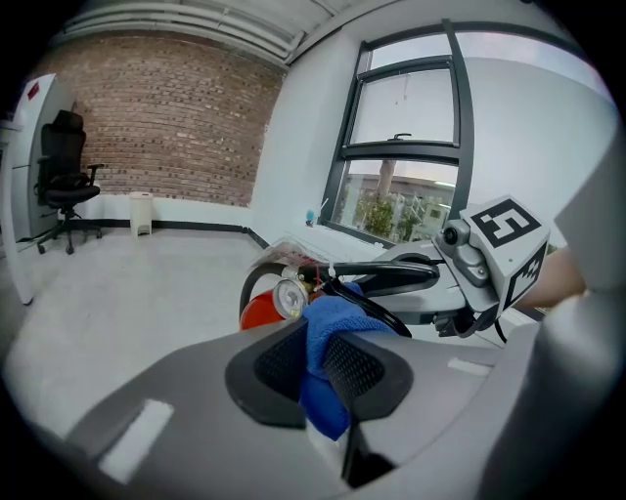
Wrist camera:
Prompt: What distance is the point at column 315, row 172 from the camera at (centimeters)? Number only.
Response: 106.0

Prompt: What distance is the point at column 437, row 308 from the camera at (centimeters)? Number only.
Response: 9.8

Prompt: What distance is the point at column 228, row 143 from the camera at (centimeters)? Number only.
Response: 142.4

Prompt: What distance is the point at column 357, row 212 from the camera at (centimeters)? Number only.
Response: 110.8

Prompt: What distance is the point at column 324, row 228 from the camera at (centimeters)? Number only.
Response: 110.4

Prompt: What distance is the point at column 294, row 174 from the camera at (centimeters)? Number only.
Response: 109.8

